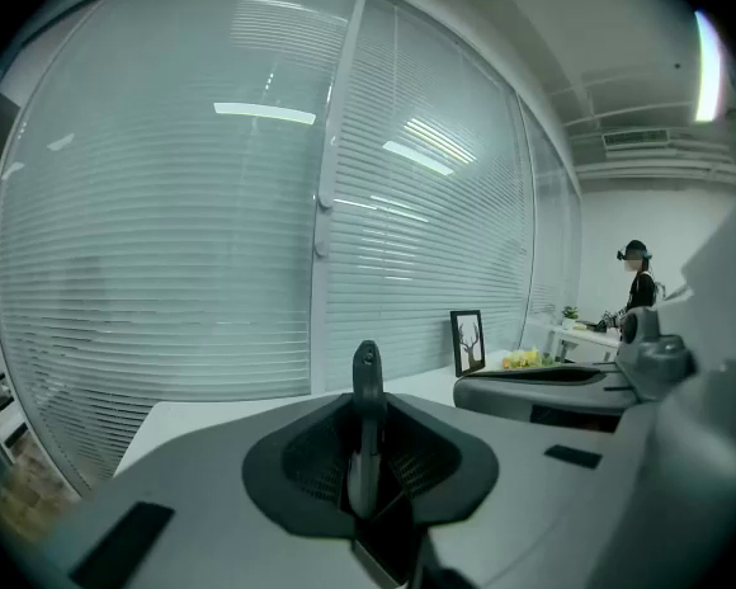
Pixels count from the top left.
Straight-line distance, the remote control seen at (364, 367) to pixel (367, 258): 36.4 cm.
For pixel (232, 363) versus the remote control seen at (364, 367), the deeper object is pixel (232, 363).
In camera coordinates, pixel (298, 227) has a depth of 36.6 cm.
